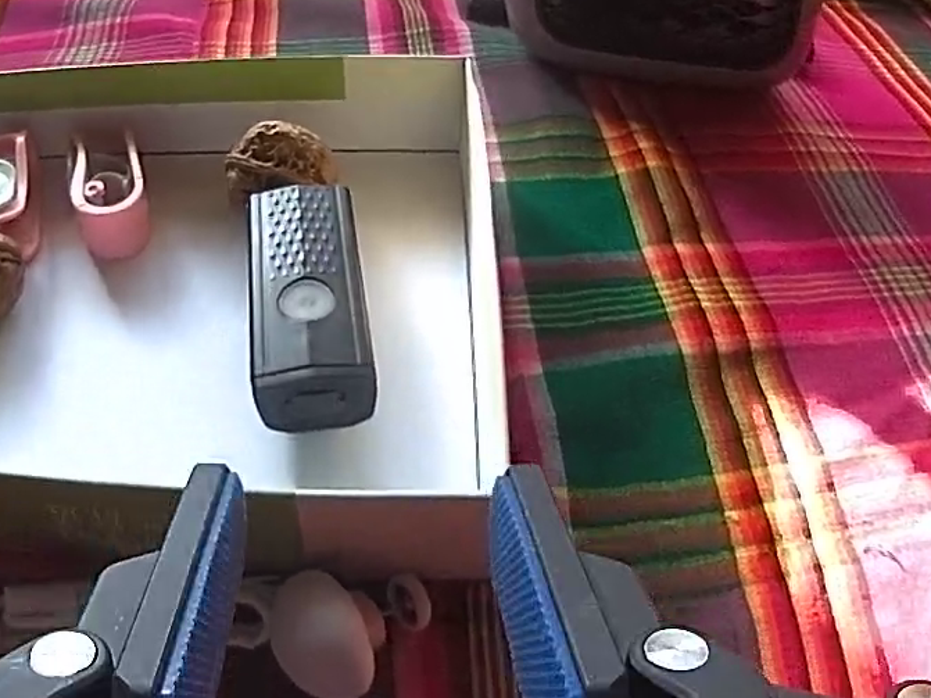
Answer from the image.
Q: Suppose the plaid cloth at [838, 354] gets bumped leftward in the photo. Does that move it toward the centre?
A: yes
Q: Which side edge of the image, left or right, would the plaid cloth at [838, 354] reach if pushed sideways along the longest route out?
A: left
